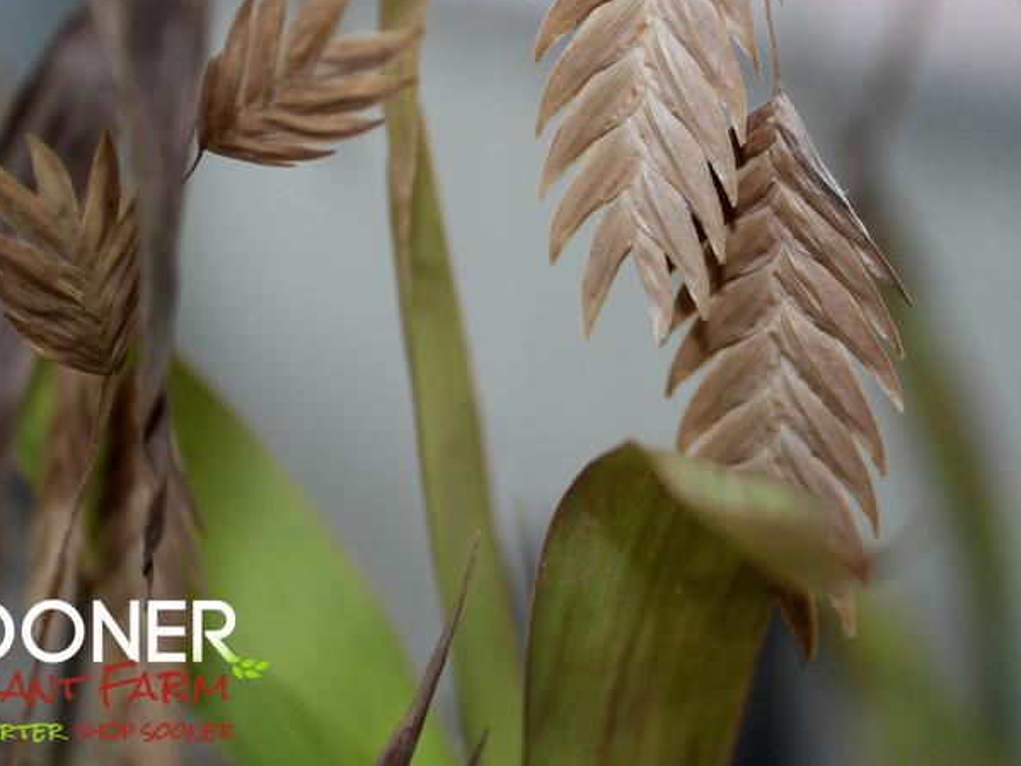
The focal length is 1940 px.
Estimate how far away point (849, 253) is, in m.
0.10
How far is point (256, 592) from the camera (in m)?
0.13
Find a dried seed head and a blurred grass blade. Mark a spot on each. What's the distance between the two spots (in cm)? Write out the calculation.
Dried seed head: pixel (791, 333), depth: about 10.3 cm
Blurred grass blade: pixel (440, 302), depth: about 11.8 cm
Offset in the image plane: about 1.8 cm
Depth offset = 11.8 - 10.3 = 1.5 cm
Straight-line distance = sqrt(offset in the image plane^2 + depth offset^2) = sqrt(1.8^2 + 1.5^2) = 2.3 cm
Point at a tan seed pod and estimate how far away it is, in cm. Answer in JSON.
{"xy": [657, 24], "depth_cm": 10.1}
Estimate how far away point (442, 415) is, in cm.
11.8
